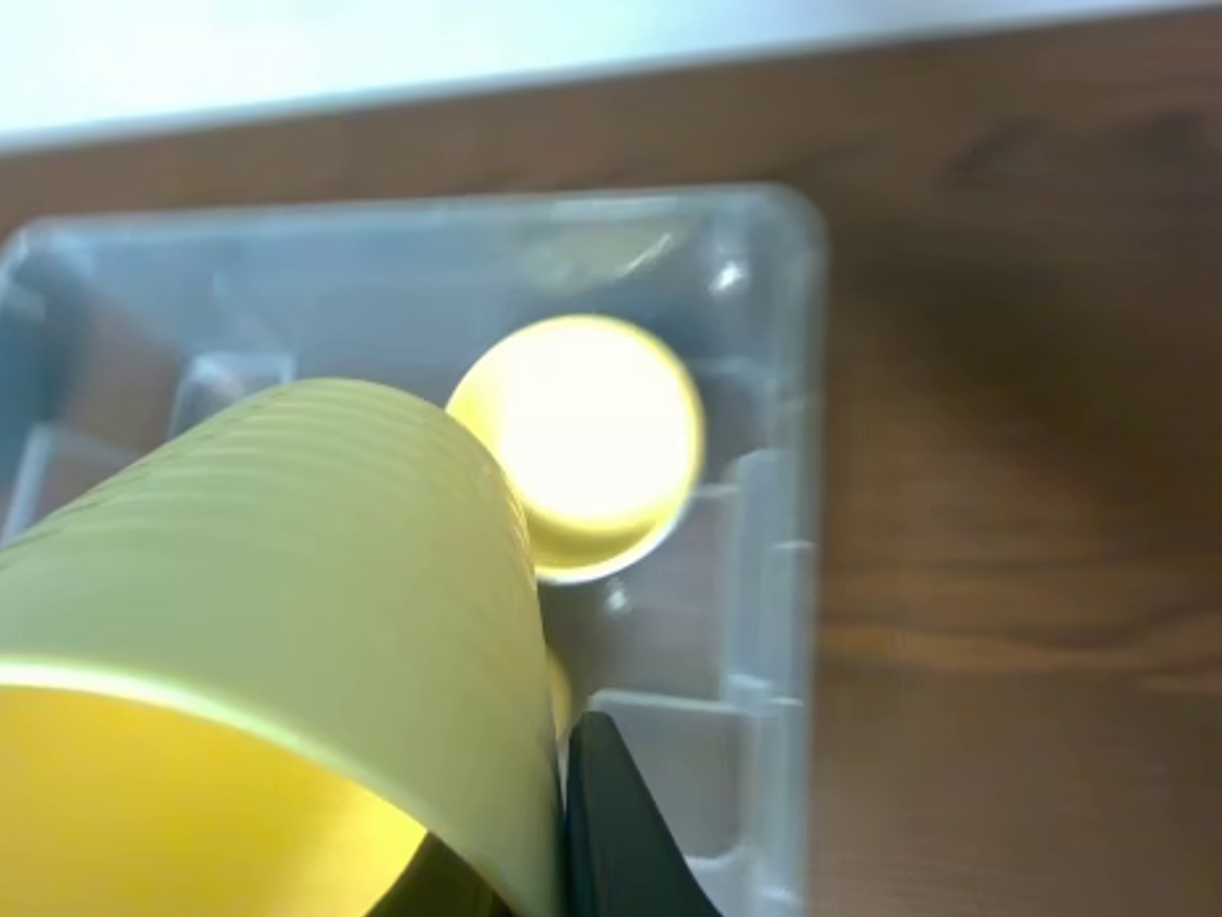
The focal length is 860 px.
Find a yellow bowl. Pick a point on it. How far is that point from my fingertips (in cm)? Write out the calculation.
Where the fingertips would meet: at (541, 785), depth ≈ 9.5 cm
Yellow bowl: at (578, 399), depth ≈ 38.7 cm
Forward = object depth − fingertip depth = 38.7 − 9.5 = 29.2 cm
Right of the fingertips ≈ 1.6 cm
Down from the fingertips ≈ -6.7 cm
Total distance = √(forward² + right² + down²) = √(29.2² + 1.6² + (-6.7)²) = 30.0 cm
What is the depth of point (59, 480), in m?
0.426
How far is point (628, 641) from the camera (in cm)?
41.8
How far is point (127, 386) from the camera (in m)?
0.469
